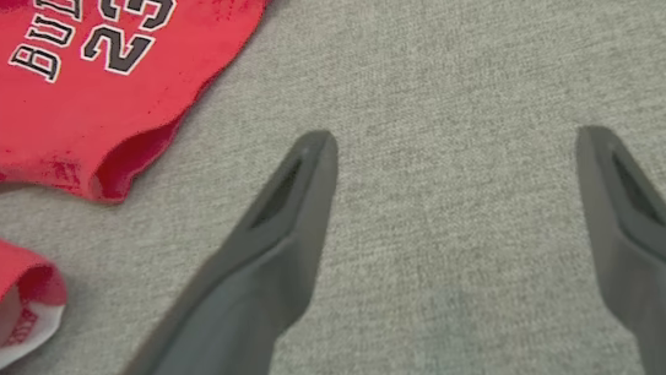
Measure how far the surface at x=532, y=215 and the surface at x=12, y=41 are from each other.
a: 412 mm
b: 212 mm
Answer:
b
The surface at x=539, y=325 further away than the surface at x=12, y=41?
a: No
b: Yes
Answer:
a
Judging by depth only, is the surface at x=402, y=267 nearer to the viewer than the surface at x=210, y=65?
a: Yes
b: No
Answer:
a
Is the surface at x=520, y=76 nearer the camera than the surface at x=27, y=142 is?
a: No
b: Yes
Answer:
b
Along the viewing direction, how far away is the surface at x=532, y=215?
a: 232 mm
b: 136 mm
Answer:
b
